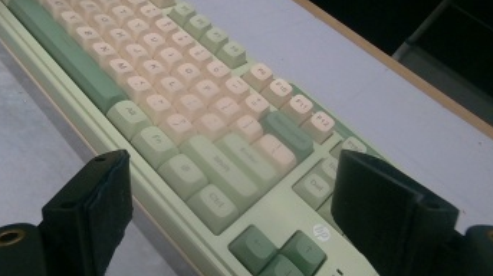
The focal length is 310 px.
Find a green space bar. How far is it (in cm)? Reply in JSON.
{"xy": [86, 74], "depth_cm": 18.6}
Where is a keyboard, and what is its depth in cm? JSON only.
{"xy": [163, 92], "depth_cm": 19.7}
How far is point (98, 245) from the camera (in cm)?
7.7
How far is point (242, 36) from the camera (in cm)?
33.3
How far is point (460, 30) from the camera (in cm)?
127.2
